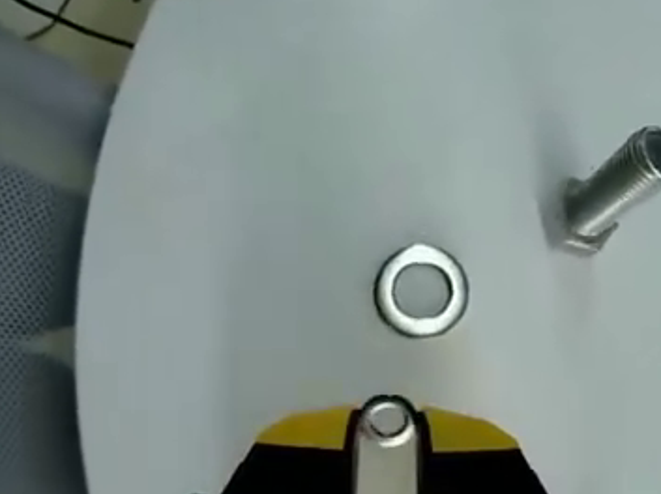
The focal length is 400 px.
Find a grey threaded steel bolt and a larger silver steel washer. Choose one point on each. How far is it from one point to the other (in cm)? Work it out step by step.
Grey threaded steel bolt: pixel (646, 163), depth ≈ 9.0 cm
Larger silver steel washer: pixel (429, 257), depth ≈ 14.8 cm
Gap across the image ≈ 6.1 cm
Depth gap = 14.8 − 9.0 = 5.8 cm
Straight-line distance = √(gap across the image² + depth gap²) = √(6.1² + 5.8²) = 8.4 cm
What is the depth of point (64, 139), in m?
0.17
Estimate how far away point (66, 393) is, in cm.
14.2
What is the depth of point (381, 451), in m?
0.13
